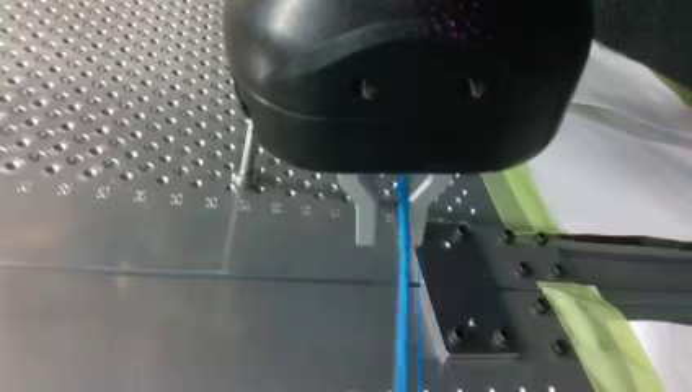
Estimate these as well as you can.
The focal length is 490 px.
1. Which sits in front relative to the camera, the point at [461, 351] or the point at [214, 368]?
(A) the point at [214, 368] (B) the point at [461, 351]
A
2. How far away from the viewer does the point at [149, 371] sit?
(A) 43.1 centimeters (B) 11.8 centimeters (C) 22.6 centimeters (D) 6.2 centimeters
C
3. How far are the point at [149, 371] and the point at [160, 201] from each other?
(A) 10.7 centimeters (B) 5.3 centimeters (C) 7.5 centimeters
A
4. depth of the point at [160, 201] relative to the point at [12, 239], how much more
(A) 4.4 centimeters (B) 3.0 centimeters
A
